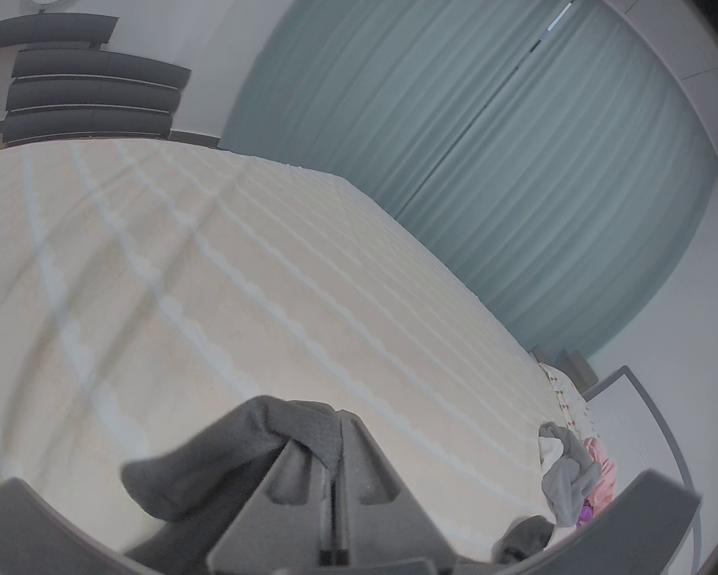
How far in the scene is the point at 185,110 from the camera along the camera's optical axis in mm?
1146

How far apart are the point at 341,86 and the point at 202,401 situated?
1.750m

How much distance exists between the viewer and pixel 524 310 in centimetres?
130.9

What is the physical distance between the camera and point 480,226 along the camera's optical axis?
1.255 m

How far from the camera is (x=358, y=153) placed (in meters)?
1.329

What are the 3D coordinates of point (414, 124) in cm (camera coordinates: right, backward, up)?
(34.2, -117.3, 94.5)

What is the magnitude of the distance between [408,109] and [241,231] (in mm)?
1391

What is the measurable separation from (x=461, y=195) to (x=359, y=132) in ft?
2.381

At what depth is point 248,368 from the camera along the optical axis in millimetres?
152

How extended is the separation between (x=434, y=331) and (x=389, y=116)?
1.352 meters

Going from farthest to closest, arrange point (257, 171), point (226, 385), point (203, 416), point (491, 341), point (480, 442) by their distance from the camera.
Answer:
point (491, 341) → point (257, 171) → point (480, 442) → point (226, 385) → point (203, 416)

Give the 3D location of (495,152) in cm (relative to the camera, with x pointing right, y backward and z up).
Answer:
(77.5, -109.2, 75.1)

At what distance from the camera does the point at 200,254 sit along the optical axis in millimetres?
194

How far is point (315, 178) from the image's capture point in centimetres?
74.1

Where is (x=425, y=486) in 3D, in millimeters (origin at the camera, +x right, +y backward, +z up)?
(67, -166, -182)

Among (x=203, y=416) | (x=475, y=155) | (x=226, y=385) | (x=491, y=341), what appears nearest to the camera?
(x=203, y=416)

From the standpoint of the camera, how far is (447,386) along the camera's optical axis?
31.2cm

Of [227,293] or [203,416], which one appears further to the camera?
[227,293]

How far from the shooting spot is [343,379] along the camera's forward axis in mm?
204

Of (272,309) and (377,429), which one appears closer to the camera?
(377,429)

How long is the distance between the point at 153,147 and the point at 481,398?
28.77 inches

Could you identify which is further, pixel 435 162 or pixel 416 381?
pixel 435 162

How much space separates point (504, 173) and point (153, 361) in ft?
5.085
